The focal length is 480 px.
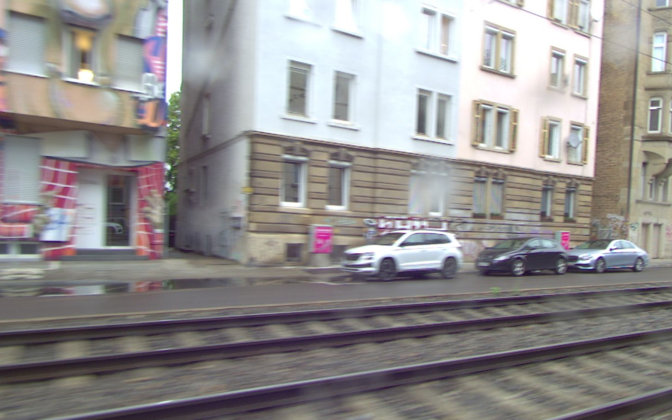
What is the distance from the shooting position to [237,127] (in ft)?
59.6

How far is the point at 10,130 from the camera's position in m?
15.1

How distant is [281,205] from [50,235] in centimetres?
755

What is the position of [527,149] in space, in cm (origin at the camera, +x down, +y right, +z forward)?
(-285, 934, 2334)

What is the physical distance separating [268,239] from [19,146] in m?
8.33

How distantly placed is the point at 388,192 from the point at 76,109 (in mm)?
11255

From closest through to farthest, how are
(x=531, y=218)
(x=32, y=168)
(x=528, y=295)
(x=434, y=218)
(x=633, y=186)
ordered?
1. (x=528, y=295)
2. (x=32, y=168)
3. (x=434, y=218)
4. (x=531, y=218)
5. (x=633, y=186)

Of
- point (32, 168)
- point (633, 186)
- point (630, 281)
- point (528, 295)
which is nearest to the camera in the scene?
point (528, 295)

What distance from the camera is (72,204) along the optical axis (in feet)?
54.5

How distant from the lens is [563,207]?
25.9 meters

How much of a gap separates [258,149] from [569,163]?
17.3 m

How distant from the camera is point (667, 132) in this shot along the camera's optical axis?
92.7 ft

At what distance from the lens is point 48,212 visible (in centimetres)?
1555

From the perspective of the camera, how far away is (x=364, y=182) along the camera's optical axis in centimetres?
1884

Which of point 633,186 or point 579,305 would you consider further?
point 633,186

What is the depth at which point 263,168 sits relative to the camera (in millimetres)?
16877

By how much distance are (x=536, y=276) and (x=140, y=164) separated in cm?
1409

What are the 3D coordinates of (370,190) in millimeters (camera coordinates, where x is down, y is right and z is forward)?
(-746, 1365, 19009)

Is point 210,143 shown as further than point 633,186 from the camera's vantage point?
No

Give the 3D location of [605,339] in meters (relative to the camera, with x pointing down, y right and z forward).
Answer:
(1.68, 3.63, 6.29)

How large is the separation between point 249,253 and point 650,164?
2526cm

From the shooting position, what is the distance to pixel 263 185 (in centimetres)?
1689

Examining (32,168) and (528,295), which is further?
(32,168)
